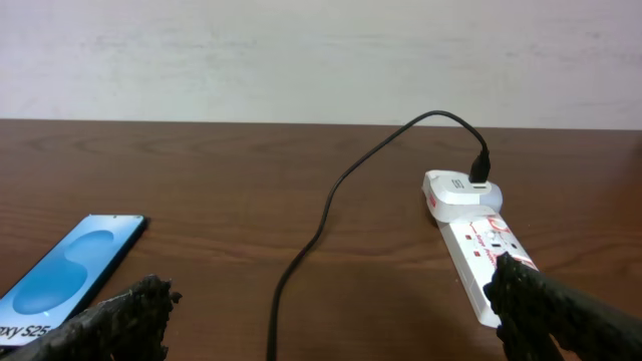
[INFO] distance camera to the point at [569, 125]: 60 centimetres
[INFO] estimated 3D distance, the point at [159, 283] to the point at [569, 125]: 74 centimetres
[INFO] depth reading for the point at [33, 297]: 28 centimetres
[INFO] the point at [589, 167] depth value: 49 centimetres
